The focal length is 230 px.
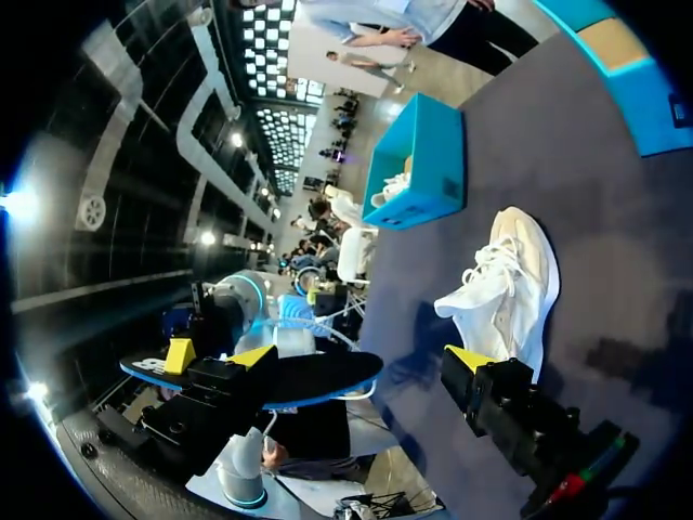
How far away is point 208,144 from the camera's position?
183.87 inches

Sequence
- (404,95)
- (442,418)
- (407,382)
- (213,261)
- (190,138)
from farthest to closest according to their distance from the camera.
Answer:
(213,261), (190,138), (404,95), (407,382), (442,418)

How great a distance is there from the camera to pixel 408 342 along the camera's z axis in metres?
0.603

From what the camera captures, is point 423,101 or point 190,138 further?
point 190,138

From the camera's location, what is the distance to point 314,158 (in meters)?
6.610

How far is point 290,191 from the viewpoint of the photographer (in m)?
7.180

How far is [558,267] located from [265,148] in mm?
8475

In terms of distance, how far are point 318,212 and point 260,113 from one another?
6527 millimetres

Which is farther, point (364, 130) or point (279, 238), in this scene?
point (279, 238)

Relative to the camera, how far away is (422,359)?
0.520m

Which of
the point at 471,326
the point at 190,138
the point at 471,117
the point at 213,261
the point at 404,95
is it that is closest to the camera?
the point at 471,326

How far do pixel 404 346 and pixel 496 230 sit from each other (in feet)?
1.462

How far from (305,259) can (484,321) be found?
347.3 centimetres

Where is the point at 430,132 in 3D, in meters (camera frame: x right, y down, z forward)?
(0.159, -0.310, 0.447)

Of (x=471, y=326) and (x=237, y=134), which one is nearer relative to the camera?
(x=471, y=326)

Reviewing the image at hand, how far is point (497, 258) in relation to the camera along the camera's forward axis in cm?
25.6

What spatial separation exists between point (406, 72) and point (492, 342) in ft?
16.612

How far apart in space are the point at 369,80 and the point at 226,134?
4.528 meters

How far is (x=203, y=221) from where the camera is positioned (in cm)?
549.9

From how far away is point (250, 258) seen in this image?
6.898m

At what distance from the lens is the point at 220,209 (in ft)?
20.016

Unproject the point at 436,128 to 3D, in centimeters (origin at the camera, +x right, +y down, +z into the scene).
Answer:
(18.0, -33.1, 45.3)

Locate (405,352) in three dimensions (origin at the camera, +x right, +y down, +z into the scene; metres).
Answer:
(0.125, 0.245, 0.608)
